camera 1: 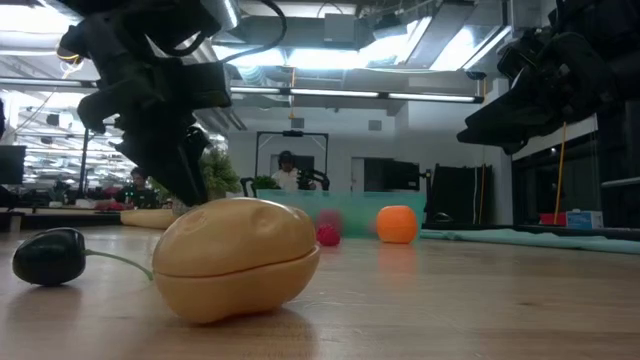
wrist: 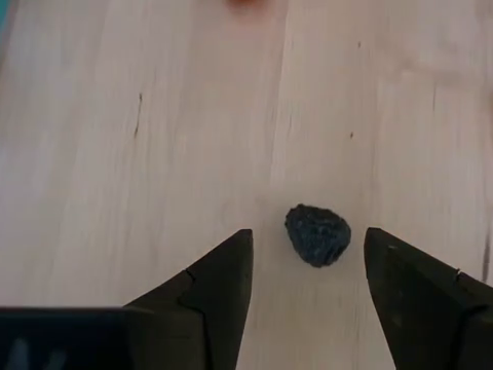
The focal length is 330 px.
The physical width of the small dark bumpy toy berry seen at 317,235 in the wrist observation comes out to 3 centimeters.
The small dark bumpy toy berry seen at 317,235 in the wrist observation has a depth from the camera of 13 centimeters.
